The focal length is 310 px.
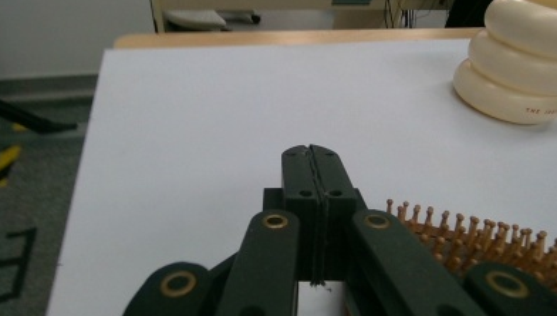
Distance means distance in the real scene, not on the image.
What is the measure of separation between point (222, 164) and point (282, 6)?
54.03 inches

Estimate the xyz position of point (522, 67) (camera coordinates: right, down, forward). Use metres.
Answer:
(0.210, -0.078, 0.264)

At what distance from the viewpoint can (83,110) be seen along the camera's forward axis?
1.26m

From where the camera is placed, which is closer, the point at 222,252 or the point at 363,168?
the point at 222,252

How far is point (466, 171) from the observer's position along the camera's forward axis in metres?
0.24

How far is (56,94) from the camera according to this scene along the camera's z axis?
51.53 inches

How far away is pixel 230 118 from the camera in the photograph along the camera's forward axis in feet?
0.84

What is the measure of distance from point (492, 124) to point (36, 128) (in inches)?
53.32

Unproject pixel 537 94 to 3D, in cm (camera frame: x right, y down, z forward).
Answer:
(23.1, -5.6, 27.3)

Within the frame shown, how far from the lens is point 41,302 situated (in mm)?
720

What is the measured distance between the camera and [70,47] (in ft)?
3.97

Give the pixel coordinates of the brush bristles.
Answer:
(473, 232)

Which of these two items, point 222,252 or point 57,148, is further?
point 57,148

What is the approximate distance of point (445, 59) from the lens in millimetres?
406

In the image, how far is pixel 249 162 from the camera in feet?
0.72

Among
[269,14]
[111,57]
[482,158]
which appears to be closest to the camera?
[482,158]

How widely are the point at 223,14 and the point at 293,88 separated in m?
1.92

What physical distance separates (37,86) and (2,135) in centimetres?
27.1
